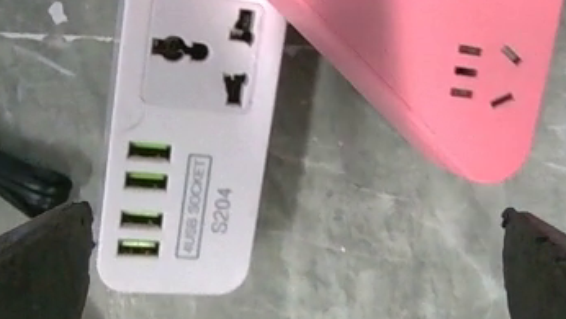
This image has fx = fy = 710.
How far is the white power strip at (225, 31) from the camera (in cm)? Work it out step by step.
Real size ≈ 4.9 cm
Endpoints: (119, 20), (283, 38)
Apparent size = √((283 − 119)² + (38 − 20)²) = 165 px
Distance = focal length × real size ÷ apparent size = 710 × 4.9 ÷ 165 = 21.1 cm
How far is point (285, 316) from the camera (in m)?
0.266
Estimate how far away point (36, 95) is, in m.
0.258
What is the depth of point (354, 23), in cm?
19.3
